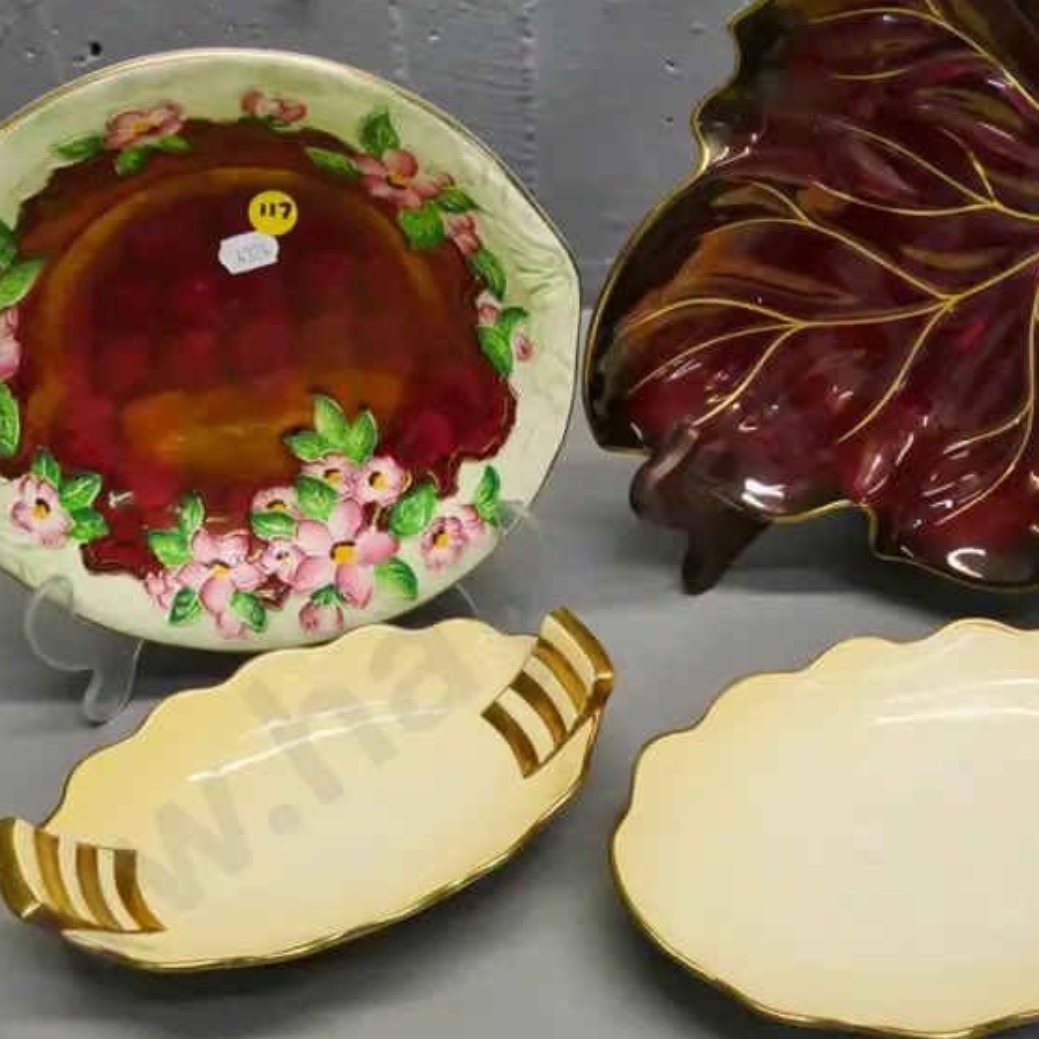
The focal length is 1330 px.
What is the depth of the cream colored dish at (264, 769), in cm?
43.7
